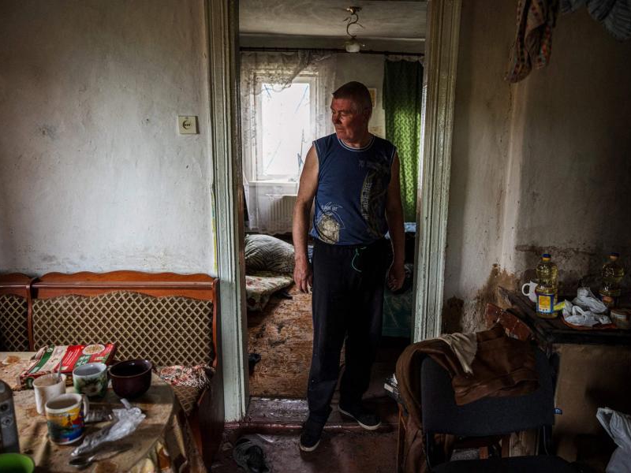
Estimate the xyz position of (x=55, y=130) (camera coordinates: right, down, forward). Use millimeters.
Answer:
(-1321, -541, 2288)

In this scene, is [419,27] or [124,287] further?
[419,27]

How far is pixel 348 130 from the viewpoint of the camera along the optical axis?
2.10 metres

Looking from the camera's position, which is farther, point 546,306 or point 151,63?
point 151,63

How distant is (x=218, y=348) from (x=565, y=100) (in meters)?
2.19

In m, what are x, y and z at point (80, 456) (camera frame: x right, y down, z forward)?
(-0.59, 0.55, 1.12)

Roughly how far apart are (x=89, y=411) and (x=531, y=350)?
1.43m

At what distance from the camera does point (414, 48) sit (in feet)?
20.8

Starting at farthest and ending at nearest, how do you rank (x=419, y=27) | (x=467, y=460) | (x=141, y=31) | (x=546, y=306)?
(x=419, y=27) > (x=141, y=31) > (x=546, y=306) > (x=467, y=460)

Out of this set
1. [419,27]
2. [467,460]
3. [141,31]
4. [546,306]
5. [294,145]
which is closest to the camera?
[467,460]

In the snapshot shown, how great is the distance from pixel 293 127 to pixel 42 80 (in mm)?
4537

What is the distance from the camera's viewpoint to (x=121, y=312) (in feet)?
7.63

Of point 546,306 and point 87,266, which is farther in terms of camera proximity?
point 87,266

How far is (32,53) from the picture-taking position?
2.23 meters

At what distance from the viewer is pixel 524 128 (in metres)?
2.07

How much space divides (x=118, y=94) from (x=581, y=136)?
2.31 m

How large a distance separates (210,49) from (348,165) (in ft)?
2.91

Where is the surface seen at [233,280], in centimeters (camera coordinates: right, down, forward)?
(-44, 24, 236)

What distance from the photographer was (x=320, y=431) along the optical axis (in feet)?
7.52

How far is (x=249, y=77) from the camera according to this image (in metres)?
6.36

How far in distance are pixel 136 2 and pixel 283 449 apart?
238cm

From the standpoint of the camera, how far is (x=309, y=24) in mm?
5574

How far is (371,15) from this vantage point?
16.6ft
